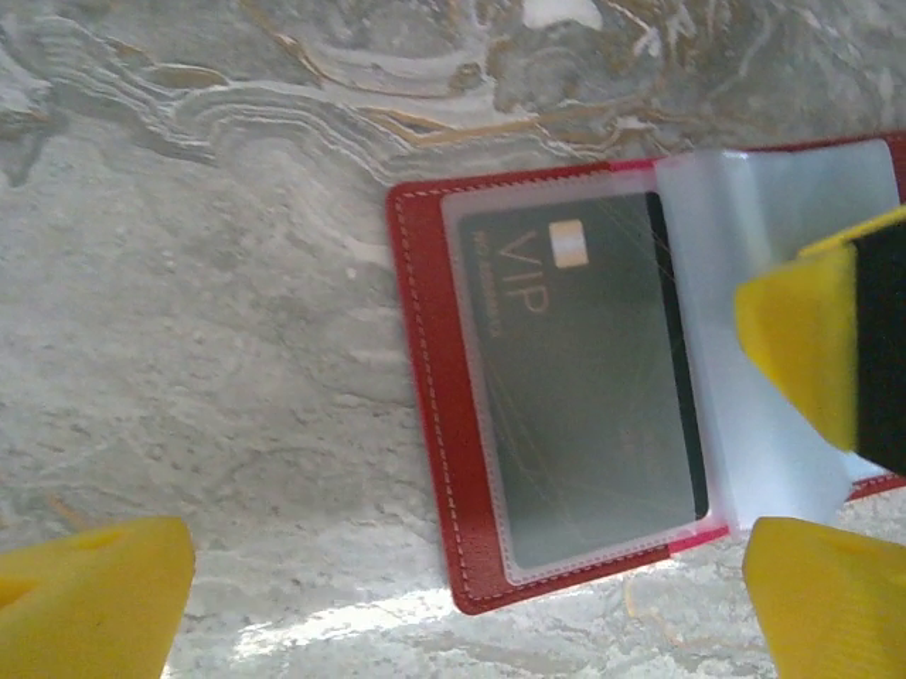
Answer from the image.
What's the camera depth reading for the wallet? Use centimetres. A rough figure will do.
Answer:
14 cm
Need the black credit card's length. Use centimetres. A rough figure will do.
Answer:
9 cm
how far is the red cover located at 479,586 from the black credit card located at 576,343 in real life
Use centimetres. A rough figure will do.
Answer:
6 cm
